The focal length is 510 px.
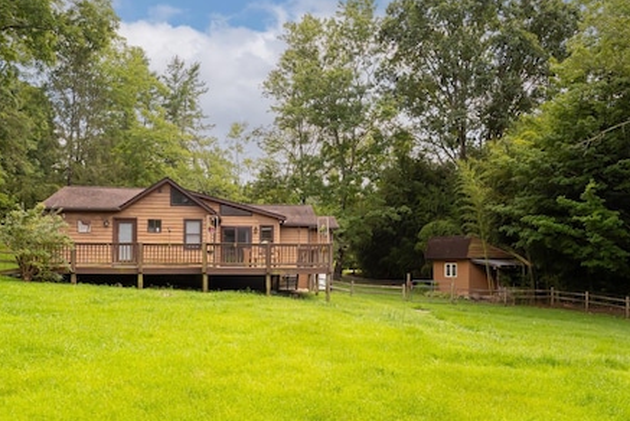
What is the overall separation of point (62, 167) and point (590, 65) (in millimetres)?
33556

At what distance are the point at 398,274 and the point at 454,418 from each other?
33.2 metres

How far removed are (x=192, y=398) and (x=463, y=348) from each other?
481 centimetres

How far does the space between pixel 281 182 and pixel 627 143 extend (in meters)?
23.7

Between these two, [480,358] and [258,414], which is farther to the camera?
[480,358]

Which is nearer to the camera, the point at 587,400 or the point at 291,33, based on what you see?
the point at 587,400

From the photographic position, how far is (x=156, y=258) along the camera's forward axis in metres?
17.3

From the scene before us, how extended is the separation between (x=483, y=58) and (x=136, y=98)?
25.0 m

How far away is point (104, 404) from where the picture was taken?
5.33 metres

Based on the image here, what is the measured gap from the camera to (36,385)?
575 cm

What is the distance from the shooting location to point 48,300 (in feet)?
34.8

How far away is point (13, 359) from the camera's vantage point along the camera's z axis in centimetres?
651

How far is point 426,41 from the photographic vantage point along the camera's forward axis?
3893cm

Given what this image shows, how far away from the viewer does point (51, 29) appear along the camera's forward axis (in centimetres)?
2603

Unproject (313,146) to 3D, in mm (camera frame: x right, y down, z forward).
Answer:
(-53, -4914, 39940)

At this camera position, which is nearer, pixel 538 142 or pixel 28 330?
pixel 28 330

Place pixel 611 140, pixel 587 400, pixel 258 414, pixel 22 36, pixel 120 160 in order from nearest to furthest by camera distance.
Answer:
1. pixel 258 414
2. pixel 587 400
3. pixel 611 140
4. pixel 22 36
5. pixel 120 160

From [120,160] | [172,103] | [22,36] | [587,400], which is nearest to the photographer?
[587,400]

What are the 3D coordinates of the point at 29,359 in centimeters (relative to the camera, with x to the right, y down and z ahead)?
(-366, 193, 658)

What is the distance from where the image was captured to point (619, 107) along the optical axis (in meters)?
22.3

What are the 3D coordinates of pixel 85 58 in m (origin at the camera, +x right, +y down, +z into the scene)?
(-13.93, -9.19, 32.50)

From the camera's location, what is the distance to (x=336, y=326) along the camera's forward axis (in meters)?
9.51

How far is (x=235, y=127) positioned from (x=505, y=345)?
1421 inches
